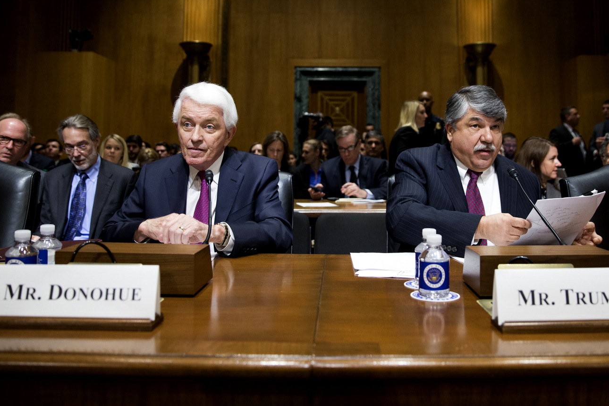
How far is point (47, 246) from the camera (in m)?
1.18
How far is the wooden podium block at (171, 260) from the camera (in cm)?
104.0
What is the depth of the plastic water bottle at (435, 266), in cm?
102.0
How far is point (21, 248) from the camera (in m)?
1.13
